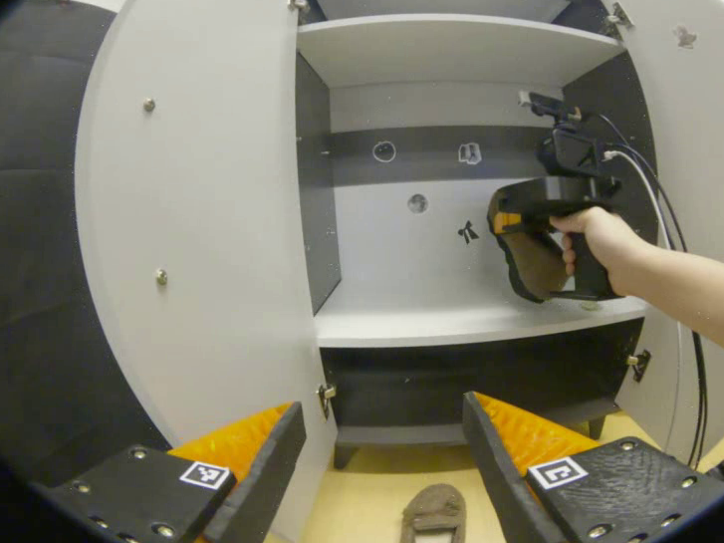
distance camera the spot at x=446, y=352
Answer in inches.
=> About 25 in
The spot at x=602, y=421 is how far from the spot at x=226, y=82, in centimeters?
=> About 73 cm
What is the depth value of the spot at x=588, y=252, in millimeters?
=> About 263 mm
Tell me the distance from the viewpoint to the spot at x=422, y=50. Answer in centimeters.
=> About 37 cm
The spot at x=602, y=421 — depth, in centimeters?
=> About 38 cm
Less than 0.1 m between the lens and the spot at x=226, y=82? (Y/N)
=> N
